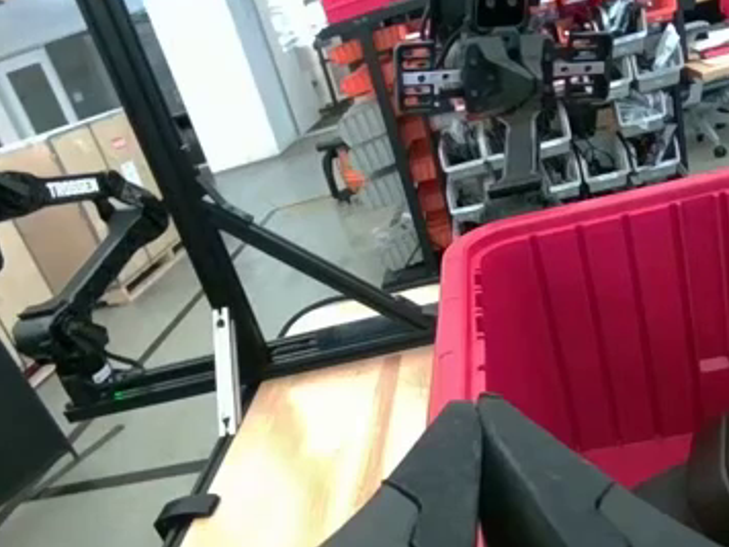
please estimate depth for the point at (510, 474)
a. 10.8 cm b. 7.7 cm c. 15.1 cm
b. 7.7 cm
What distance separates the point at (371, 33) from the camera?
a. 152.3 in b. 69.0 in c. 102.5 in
c. 102.5 in
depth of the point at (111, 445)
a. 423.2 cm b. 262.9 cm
b. 262.9 cm
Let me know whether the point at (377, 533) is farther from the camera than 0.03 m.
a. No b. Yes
b. Yes
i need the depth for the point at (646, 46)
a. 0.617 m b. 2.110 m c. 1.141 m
b. 2.110 m
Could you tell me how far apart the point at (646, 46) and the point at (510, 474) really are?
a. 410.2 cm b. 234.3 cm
b. 234.3 cm
